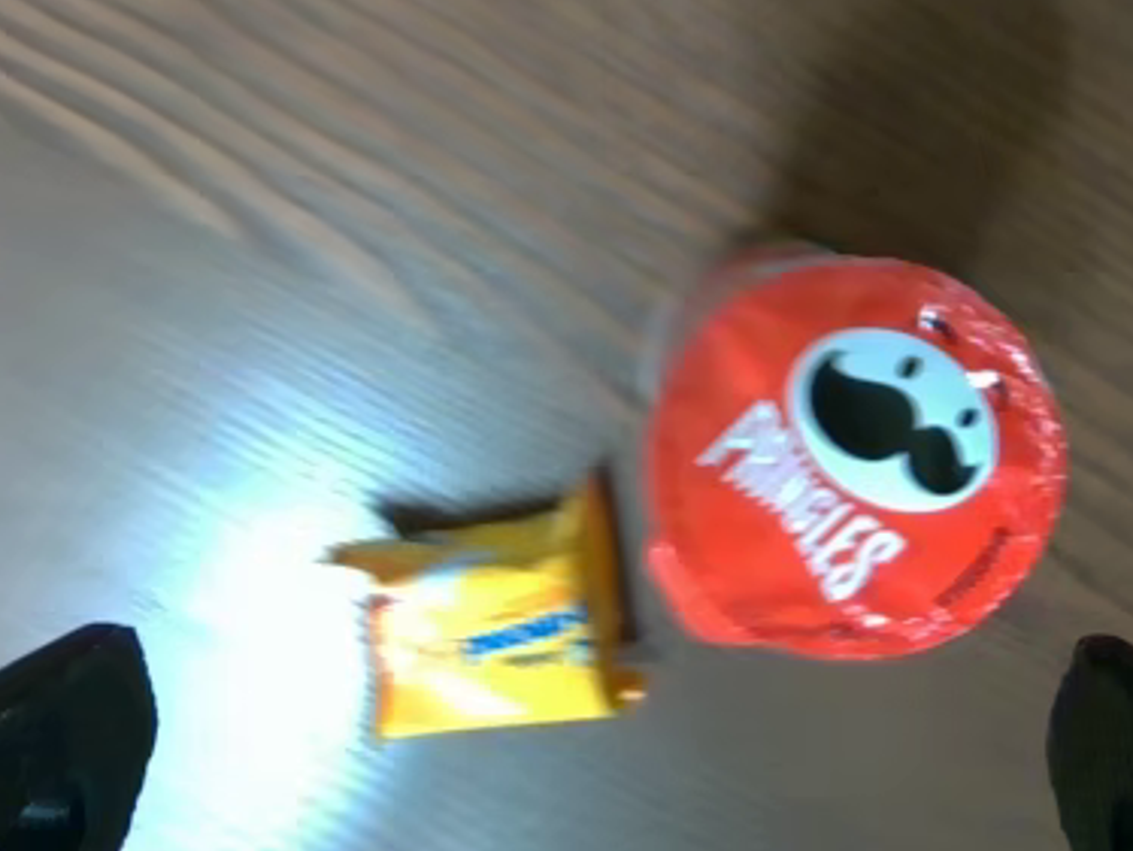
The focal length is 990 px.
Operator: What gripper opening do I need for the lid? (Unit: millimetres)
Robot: 69 mm
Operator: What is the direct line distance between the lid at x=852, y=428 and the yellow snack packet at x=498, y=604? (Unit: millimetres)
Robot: 116 mm
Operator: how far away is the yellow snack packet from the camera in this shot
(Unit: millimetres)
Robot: 246 mm
